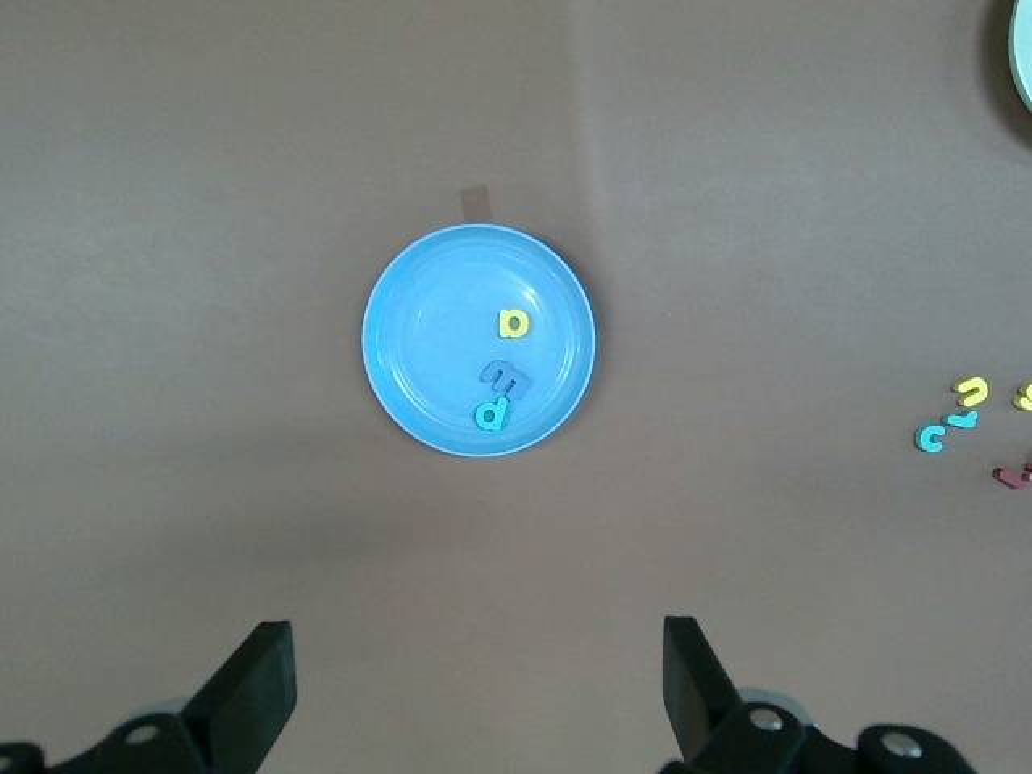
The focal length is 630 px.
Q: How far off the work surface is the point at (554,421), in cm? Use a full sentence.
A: Measured up from the work surface, the point at (554,421) is at 2.1 cm.
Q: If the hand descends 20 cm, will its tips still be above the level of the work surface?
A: yep
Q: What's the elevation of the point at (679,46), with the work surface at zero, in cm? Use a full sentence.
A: Measured up from the work surface, the point at (679,46) is at 0.0 cm.
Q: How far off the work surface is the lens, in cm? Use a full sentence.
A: The camera is 55.4 cm above the work surface.
